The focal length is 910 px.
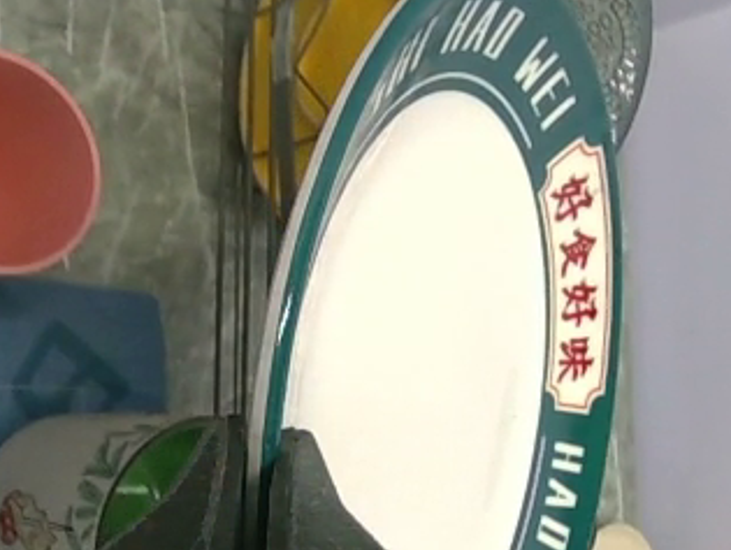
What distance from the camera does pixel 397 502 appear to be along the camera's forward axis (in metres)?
0.208

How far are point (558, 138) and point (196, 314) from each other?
0.286m

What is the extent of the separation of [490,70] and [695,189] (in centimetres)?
73.6

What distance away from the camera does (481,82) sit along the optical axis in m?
0.216

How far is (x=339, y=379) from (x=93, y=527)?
0.584 feet

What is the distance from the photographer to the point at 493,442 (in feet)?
0.846

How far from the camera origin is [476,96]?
217 mm

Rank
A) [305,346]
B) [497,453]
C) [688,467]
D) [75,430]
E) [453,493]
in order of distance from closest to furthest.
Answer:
1. [305,346]
2. [453,493]
3. [497,453]
4. [75,430]
5. [688,467]

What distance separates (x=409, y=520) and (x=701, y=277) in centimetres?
73.8

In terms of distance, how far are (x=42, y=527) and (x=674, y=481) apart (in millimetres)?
694

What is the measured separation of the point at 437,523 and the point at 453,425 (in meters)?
0.025

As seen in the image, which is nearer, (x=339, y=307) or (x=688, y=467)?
(x=339, y=307)

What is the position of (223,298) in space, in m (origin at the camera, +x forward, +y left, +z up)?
(0.509, 0.080, -0.013)

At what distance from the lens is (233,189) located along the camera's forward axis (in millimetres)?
522

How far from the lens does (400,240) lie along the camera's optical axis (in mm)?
197

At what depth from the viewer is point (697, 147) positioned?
0.897 meters

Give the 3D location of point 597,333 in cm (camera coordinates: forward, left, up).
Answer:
(29.1, -7.3, -1.9)

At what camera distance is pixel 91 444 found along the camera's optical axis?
350 mm

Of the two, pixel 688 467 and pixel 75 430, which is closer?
pixel 75 430

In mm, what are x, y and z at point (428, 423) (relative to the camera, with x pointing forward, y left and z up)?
(219, -15, -36)

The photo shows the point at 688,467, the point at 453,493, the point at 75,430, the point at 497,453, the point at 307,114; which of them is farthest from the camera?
the point at 688,467

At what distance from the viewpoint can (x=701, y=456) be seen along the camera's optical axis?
865 millimetres
